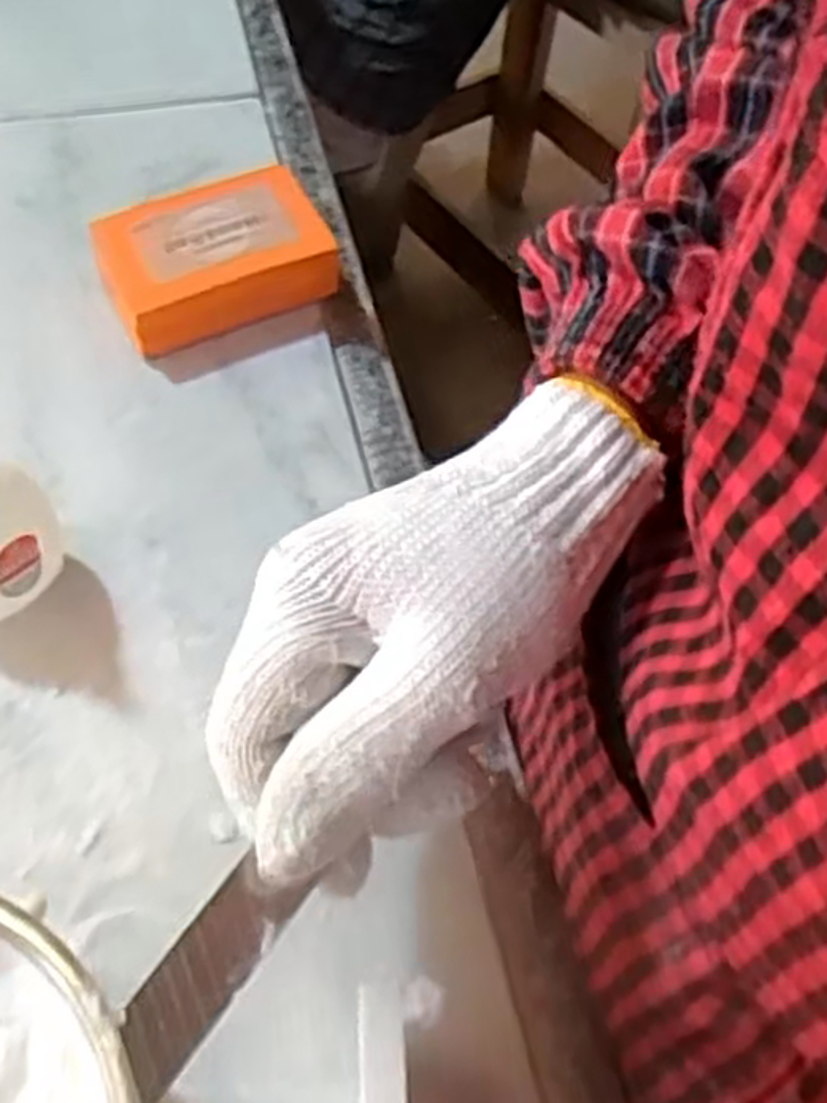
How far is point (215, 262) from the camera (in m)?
0.48
